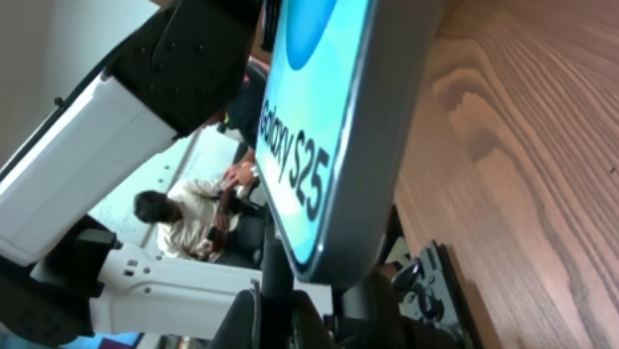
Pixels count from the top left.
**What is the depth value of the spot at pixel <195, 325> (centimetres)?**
35.3

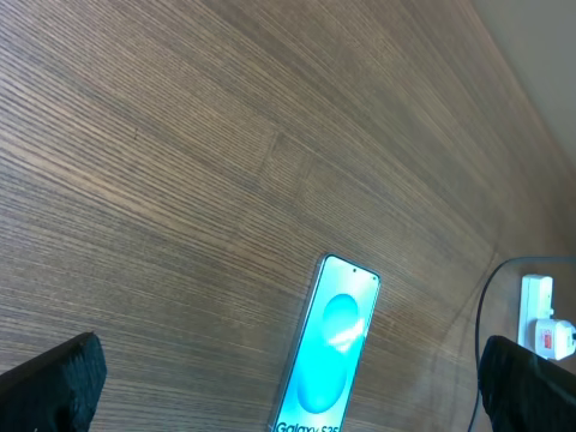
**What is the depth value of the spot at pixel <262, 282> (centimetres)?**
27.7

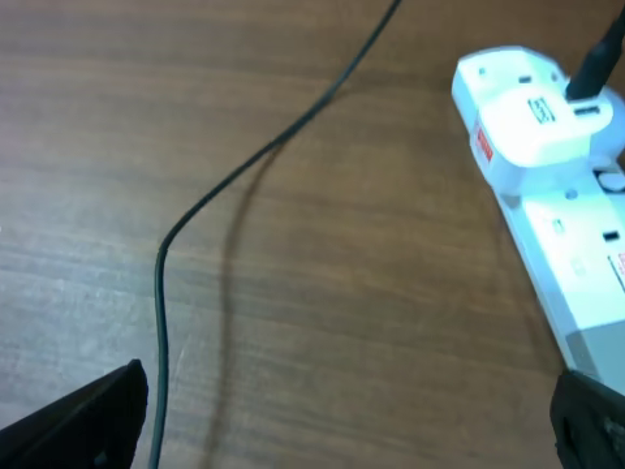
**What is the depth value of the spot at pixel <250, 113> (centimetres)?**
28.7

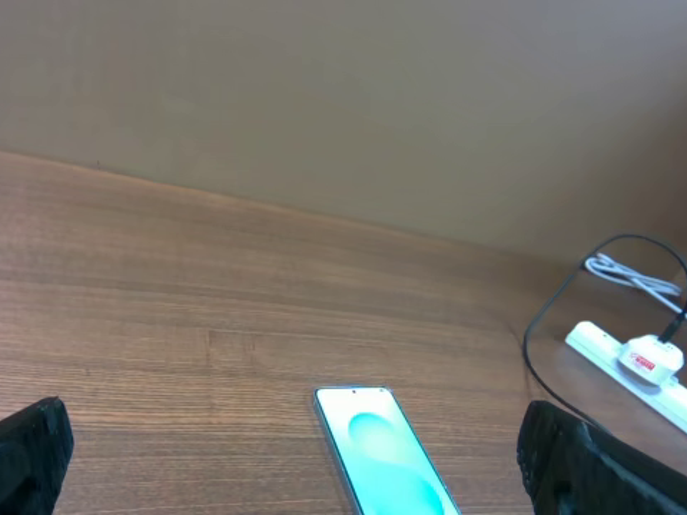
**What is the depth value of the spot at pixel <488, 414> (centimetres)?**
42.0

